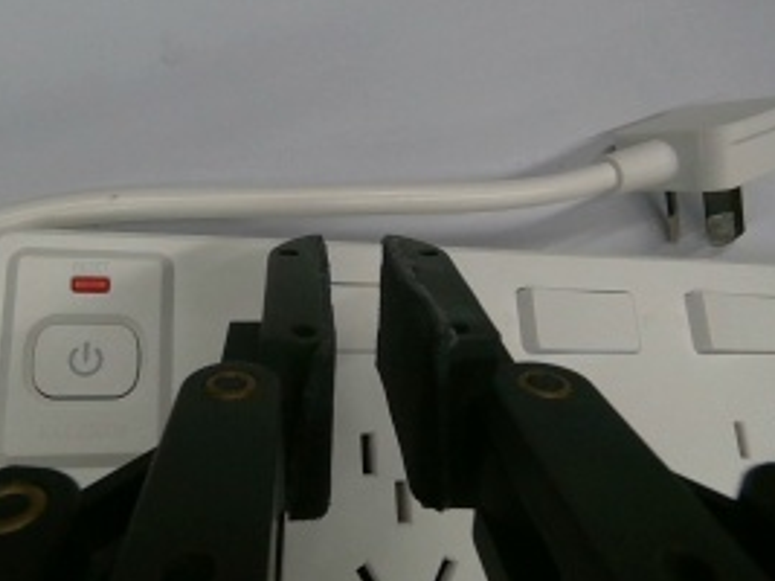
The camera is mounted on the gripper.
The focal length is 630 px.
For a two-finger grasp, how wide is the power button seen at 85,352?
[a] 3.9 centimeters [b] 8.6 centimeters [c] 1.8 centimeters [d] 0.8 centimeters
[c] 1.8 centimeters
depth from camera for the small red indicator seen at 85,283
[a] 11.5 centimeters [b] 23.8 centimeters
[a] 11.5 centimeters
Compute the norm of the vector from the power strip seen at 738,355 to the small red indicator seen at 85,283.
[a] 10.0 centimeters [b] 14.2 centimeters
[b] 14.2 centimeters
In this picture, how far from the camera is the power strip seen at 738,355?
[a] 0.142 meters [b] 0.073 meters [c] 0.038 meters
[a] 0.142 meters
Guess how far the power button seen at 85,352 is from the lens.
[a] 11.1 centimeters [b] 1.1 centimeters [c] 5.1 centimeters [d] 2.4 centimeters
[a] 11.1 centimeters
